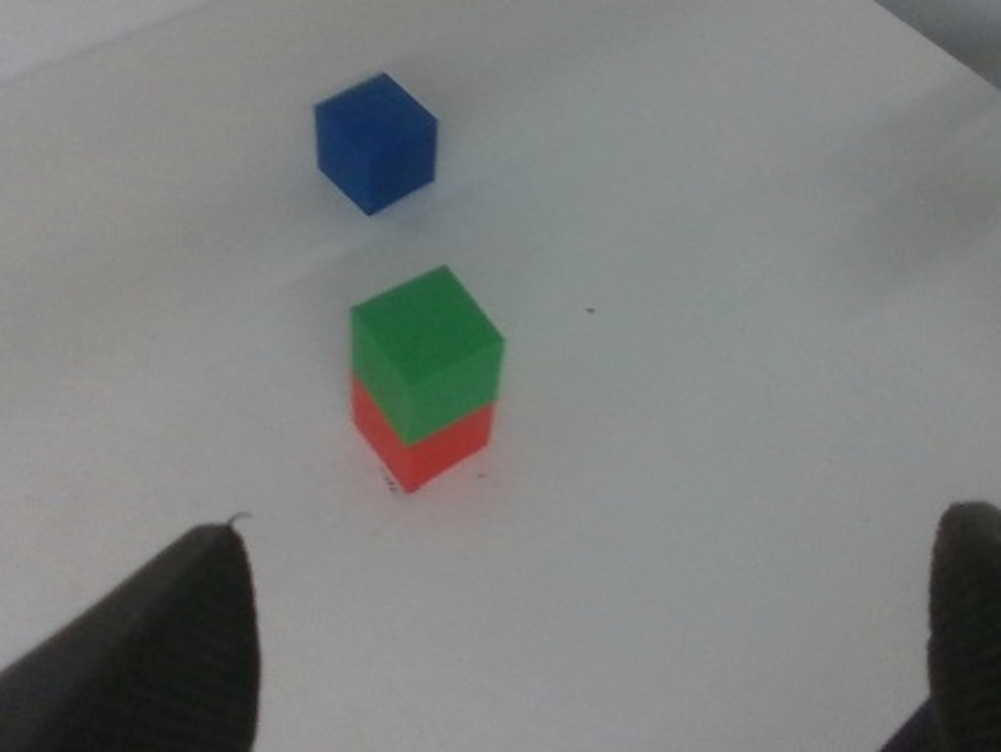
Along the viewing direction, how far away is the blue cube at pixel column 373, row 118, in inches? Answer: 24 in.
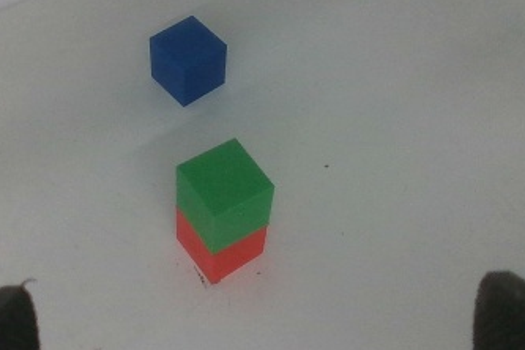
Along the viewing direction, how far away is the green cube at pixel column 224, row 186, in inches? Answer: 19 in.
